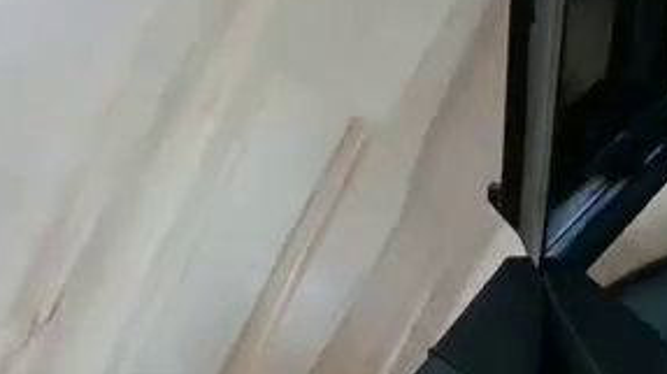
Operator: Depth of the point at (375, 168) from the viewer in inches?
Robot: 11
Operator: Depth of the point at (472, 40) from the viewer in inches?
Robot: 10
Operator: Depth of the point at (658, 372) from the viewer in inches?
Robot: 3
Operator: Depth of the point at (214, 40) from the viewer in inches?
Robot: 10
